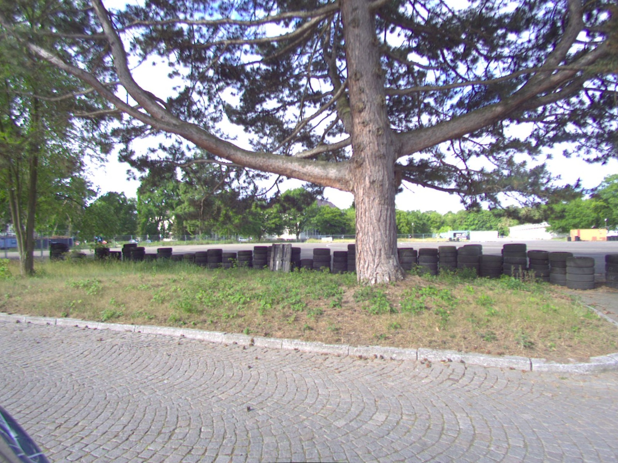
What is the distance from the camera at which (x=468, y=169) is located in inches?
431

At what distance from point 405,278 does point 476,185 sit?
11.4 feet

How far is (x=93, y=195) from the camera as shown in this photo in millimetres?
17008

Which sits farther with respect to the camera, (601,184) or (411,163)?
(411,163)

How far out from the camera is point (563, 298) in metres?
7.53

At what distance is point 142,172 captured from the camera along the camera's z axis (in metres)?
13.5

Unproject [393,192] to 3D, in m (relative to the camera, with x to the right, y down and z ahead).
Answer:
(1.73, -0.77, 7.86)

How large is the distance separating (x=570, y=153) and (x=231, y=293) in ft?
35.0

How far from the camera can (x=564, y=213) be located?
471 inches

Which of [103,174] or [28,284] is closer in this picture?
[28,284]

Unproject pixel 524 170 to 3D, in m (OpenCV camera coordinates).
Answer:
(4.76, -1.31, 8.51)

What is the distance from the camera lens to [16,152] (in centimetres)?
996

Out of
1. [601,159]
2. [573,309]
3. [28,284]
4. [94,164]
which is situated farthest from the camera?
[94,164]

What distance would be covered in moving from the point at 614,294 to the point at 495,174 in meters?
4.16

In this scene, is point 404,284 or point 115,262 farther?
point 115,262

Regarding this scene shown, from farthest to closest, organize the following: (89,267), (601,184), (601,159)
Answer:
(89,267) → (601,159) → (601,184)

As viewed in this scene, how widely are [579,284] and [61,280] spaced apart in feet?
47.8

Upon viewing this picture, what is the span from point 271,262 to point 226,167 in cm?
443

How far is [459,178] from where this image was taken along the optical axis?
376 inches

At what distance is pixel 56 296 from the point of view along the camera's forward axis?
28.5 ft

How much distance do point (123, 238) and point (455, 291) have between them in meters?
15.3

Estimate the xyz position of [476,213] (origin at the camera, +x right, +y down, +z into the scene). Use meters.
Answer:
(5.33, -0.56, 12.30)

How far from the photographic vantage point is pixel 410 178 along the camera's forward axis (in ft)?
34.5
